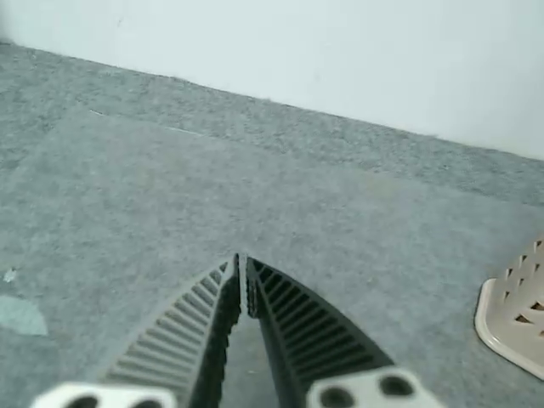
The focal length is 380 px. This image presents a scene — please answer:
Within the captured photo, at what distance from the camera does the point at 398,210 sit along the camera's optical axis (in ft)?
1.189

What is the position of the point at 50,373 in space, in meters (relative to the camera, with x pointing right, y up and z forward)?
(-0.115, -0.088, 0.200)

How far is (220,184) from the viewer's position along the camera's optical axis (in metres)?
0.335

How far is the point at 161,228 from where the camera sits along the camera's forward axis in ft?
0.935

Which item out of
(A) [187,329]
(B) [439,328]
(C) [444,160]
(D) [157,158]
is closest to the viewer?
(A) [187,329]

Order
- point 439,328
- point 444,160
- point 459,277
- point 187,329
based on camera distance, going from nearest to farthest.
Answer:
point 187,329 → point 439,328 → point 459,277 → point 444,160

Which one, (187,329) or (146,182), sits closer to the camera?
(187,329)

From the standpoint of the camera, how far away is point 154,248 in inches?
10.64

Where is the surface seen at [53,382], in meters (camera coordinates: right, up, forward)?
(-0.111, -0.092, 0.197)

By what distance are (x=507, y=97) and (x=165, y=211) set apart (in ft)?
1.359

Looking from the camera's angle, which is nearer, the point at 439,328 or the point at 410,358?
the point at 410,358

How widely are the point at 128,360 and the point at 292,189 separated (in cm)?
27.7

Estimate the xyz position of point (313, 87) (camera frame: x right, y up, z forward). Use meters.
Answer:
(0.050, 0.139, 0.454)

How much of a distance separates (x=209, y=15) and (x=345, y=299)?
0.322 meters

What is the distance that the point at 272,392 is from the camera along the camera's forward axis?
21.7 centimetres

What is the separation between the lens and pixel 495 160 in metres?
0.478

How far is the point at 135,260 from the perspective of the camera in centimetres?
26.0

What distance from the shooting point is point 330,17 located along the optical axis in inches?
15.92

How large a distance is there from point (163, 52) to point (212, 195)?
211mm

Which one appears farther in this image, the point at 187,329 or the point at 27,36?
the point at 27,36

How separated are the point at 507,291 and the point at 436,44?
0.910 ft

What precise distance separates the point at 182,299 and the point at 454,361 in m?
0.226

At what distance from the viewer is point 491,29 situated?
40.5cm
